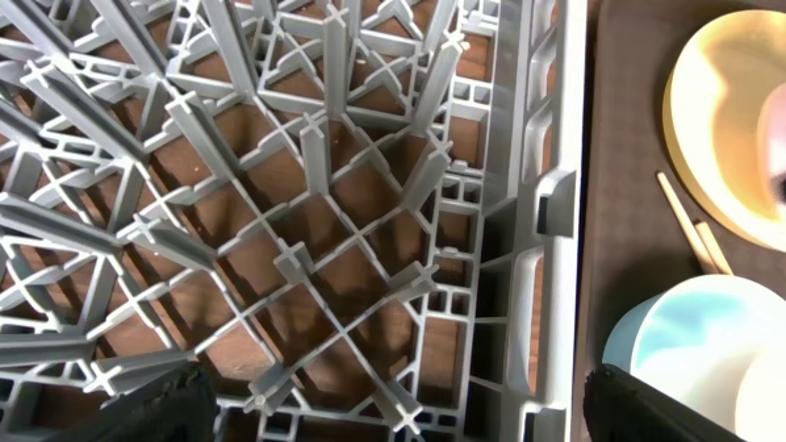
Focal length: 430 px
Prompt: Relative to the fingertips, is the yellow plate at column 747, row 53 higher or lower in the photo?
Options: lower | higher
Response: higher

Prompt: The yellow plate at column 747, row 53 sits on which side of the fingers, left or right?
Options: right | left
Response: right

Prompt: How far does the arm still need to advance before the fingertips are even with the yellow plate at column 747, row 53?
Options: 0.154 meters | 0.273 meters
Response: 0.273 meters

